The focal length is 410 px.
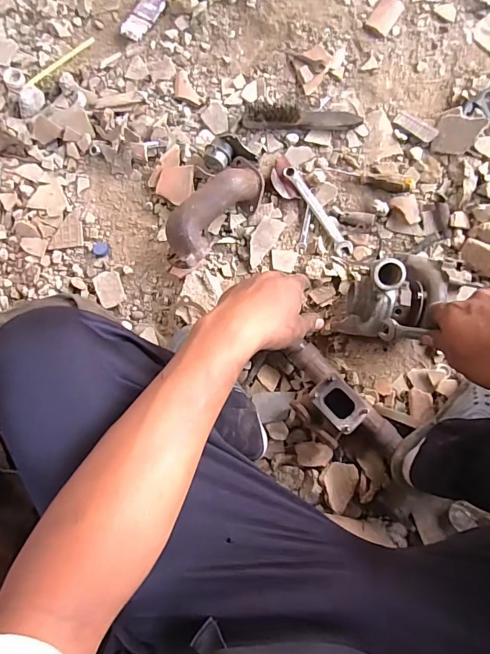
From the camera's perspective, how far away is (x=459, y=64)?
775 millimetres

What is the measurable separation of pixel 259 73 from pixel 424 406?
740 millimetres

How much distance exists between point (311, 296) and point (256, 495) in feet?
1.594

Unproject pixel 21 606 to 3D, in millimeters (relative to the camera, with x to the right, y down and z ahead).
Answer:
(-135, 169, 252)

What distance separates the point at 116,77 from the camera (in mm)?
883

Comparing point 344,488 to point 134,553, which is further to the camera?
point 344,488

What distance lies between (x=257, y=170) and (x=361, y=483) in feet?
2.023

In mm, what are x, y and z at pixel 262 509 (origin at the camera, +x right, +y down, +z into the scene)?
(15, 163, 366)

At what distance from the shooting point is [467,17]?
0.779 metres

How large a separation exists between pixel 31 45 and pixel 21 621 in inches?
44.51

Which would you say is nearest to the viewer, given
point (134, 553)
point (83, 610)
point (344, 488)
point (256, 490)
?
point (83, 610)

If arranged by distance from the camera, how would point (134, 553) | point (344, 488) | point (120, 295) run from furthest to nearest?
1. point (120, 295)
2. point (344, 488)
3. point (134, 553)

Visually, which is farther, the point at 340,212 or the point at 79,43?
the point at 79,43

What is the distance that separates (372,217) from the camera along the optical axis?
2.546 ft

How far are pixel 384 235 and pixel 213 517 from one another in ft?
2.086

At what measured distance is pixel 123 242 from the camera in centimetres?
87.4

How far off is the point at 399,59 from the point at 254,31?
1.008 ft

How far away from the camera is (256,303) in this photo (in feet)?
1.221

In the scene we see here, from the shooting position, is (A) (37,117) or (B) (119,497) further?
(A) (37,117)

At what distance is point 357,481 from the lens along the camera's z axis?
2.441ft

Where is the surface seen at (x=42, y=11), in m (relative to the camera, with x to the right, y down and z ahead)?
(-0.465, -0.725, 0.923)

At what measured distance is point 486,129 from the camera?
0.744 meters

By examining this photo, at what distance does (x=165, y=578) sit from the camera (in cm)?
34.8
